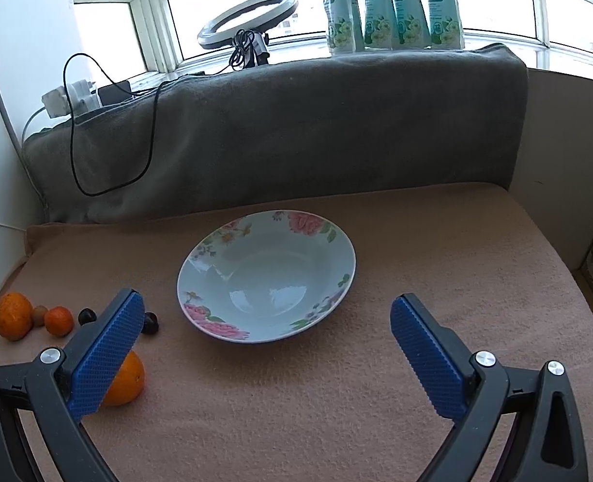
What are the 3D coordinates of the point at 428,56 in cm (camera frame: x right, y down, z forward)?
(16.0, -20.5, 27.3)

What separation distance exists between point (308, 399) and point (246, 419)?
5.1 centimetres

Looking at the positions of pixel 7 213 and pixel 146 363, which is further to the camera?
pixel 7 213

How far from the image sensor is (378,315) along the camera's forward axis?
0.855 feet

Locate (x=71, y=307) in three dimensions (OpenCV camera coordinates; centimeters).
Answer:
(-29.9, 10.0, 31.4)

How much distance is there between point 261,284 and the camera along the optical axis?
1.018 ft

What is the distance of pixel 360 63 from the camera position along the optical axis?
0.285m

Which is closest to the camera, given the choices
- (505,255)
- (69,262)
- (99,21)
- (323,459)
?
(323,459)

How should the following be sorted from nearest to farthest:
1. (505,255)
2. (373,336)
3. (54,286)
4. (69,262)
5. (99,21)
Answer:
1. (373,336)
2. (505,255)
3. (54,286)
4. (69,262)
5. (99,21)

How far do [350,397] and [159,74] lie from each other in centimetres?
113.4

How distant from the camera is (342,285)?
0.854ft

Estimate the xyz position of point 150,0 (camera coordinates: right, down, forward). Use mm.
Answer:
(-520, -882, 734)

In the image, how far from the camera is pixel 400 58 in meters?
0.279

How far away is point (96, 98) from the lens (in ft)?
1.155

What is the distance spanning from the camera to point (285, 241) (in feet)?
1.130

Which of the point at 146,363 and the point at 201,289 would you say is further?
the point at 201,289

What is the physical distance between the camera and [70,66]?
1.522 ft

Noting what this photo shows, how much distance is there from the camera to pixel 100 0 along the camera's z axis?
21.48 inches

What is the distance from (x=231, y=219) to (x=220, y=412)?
0.842ft

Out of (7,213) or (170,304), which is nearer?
(170,304)

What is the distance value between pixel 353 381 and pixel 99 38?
106.1cm

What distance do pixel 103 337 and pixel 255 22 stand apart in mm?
588

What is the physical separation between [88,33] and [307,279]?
935 mm
